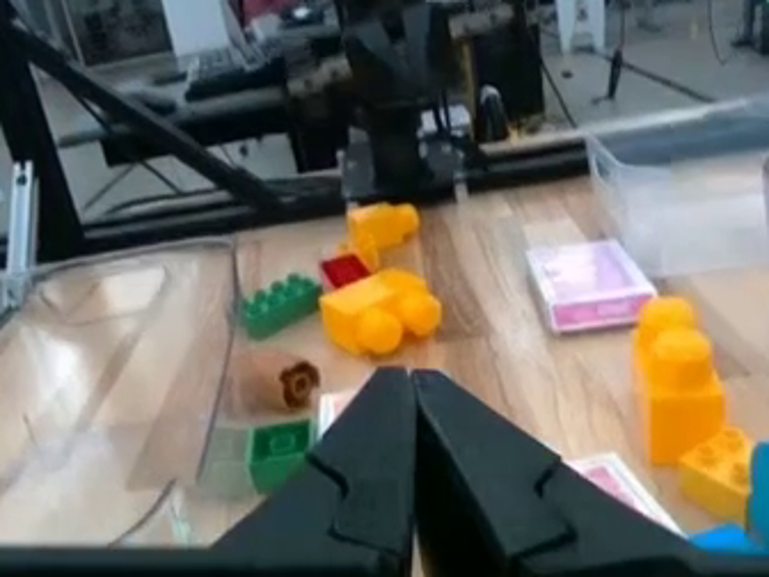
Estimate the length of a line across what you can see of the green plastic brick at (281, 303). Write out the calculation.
Physical size ≈ 6.8 cm
Edge pixels: (242, 324), (319, 284)
Size in pixels = √((319 - 242)² + (324 - 284)²) = 87 px
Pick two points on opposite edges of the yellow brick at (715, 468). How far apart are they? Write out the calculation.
Physical size ≈ 3.4 cm
Edge pixels: (713, 514), (717, 434)
Size in pixels = √((717 - 713)² + (514 - 434)²) = 80 px
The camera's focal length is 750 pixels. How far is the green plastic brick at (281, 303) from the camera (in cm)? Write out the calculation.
Distance from the camera = focal length · physical size / size in pixels = 750 · 6.8 / 87 = 58.6 cm
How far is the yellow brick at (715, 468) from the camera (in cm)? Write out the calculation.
Distance from the camera = focal length · physical size / size in pixels = 750 · 3.4 / 80 = 31.9 cm
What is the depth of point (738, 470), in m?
0.303
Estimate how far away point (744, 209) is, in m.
0.511
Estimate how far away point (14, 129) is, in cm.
73.9
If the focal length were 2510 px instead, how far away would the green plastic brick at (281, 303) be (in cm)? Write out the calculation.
Distance from the camera = focal length · physical size / size in pixels = 2510 · 6.8 / 87 = 196.2 cm
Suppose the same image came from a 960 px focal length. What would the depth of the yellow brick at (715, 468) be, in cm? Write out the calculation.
Distance from the camera = focal length · physical size / size in pixels = 960 · 3.4 / 80 = 40.8 cm
